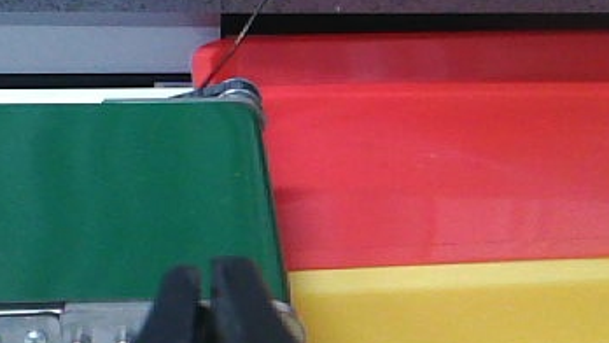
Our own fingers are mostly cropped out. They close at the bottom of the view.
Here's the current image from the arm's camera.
Left/right offset of the red tray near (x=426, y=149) with respect to the end effector?
Answer:
13.0 cm right
How far must you still advance to be level with the red tray?
Answer:
37.9 cm
